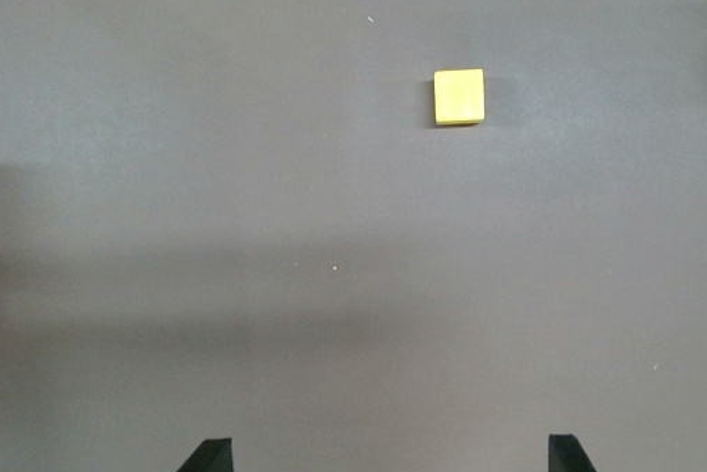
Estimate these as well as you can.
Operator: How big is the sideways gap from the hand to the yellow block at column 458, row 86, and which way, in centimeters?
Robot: Right 4.7 centimeters
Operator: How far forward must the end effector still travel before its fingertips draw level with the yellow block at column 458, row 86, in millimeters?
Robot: Approx. 399 millimeters
